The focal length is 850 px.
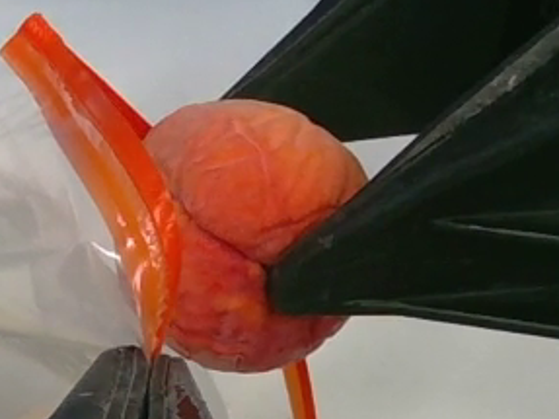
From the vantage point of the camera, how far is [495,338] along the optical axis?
0.496m

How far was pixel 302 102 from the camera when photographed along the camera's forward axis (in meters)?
0.228

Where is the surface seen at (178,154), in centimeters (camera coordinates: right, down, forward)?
(-2.2, -1.1, 17.8)

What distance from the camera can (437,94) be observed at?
0.241m

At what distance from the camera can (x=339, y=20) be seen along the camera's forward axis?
222mm

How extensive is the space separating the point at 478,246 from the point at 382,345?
27.8 cm

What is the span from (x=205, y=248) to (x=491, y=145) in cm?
6.0

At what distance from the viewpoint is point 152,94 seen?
455mm

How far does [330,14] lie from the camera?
22.3 centimetres

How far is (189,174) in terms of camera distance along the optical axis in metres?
0.176

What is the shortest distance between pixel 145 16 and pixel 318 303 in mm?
334

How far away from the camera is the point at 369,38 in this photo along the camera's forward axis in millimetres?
225

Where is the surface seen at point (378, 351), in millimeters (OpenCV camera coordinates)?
(51, 75, 448)

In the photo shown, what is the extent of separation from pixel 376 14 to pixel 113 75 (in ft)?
0.833

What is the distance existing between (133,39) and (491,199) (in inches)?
12.95

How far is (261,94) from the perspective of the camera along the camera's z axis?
0.224 metres

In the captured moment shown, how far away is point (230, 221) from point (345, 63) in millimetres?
70

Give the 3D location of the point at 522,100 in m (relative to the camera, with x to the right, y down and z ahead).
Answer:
(0.046, -0.020, 0.169)
